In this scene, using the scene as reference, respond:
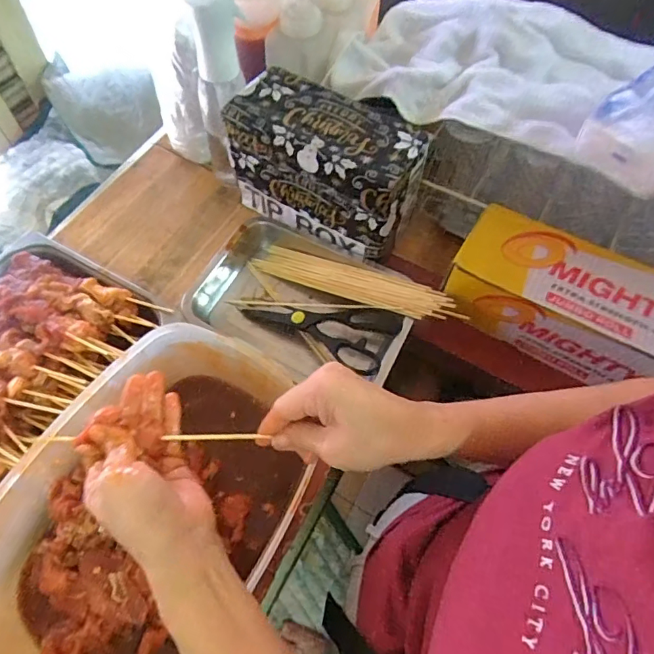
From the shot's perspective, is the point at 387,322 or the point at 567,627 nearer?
the point at 567,627

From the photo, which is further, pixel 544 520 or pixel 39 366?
pixel 39 366

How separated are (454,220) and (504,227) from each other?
121 millimetres

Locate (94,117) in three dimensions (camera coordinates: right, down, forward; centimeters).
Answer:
(-57.4, -51.5, 112.4)

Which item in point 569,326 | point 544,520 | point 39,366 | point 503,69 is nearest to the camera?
point 544,520

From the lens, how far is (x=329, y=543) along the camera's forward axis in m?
1.25

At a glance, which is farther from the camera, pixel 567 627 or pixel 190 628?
pixel 190 628

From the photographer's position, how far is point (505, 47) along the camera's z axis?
24.87 inches

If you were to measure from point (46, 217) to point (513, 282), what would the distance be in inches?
39.37

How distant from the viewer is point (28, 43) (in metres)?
1.10

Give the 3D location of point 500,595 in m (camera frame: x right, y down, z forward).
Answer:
(0.084, 0.130, 0.265)

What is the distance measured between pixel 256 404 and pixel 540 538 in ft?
1.13

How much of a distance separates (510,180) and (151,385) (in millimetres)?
471

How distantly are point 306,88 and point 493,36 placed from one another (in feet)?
0.88

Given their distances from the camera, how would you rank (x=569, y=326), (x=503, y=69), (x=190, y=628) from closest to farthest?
(x=190, y=628) → (x=569, y=326) → (x=503, y=69)

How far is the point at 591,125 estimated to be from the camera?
1.672 ft

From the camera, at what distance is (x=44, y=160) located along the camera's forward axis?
1.05 m

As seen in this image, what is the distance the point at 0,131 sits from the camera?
3.637 feet

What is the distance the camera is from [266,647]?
326mm

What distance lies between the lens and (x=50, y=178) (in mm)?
1048

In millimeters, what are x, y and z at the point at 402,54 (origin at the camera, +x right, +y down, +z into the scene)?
(110, -402, 696)

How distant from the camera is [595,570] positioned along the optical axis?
234 millimetres

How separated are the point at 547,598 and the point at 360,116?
48.8cm
